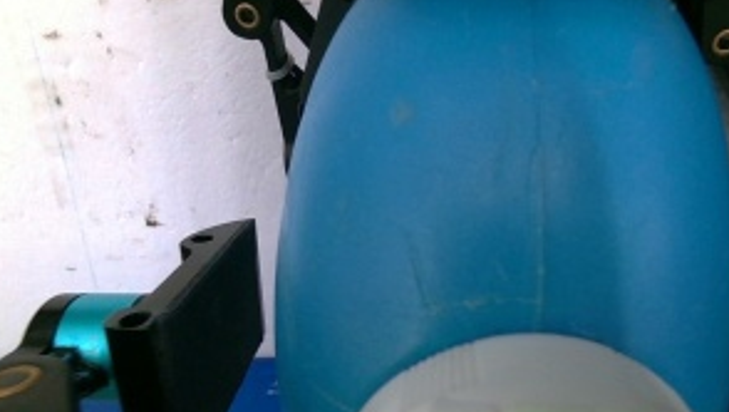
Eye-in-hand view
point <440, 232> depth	5.9 cm
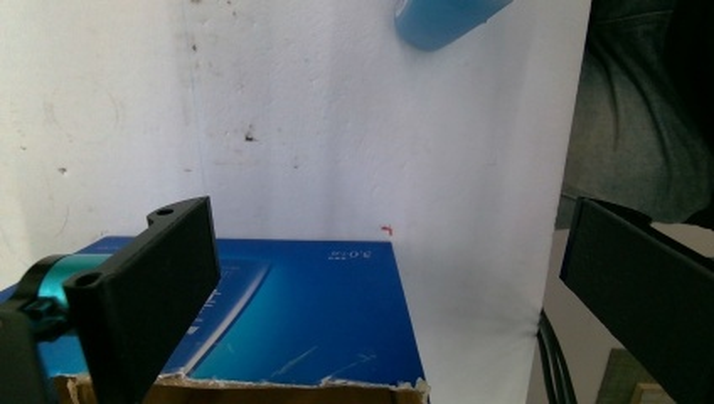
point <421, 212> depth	30.8 cm
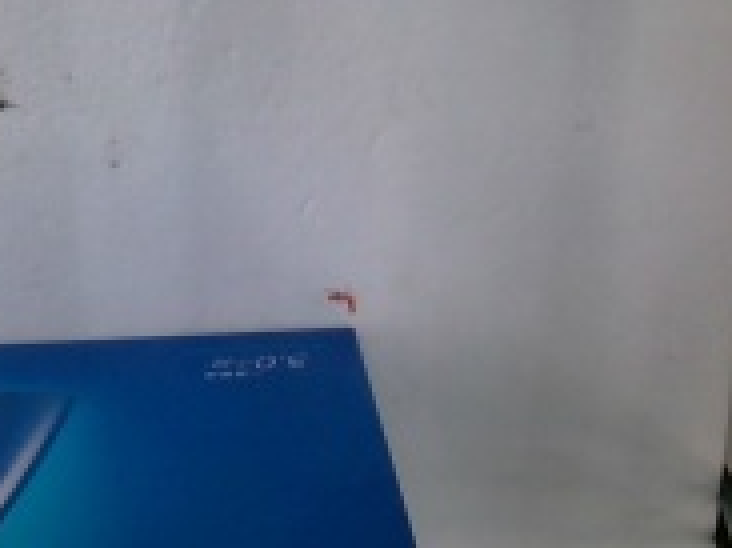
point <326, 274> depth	30.9 cm
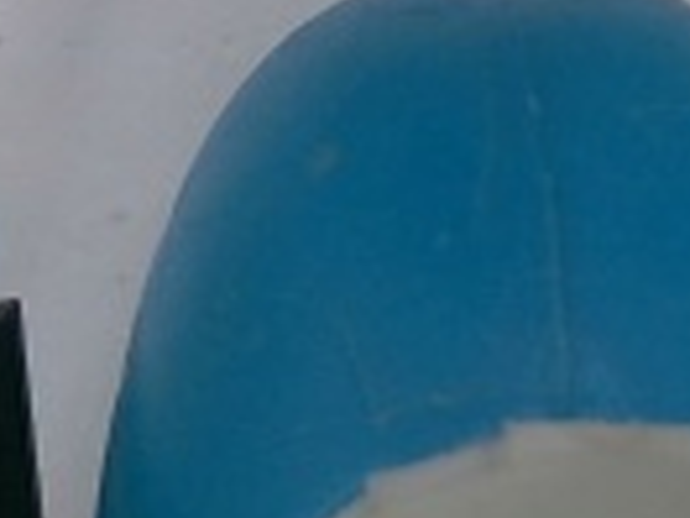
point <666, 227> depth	7.8 cm
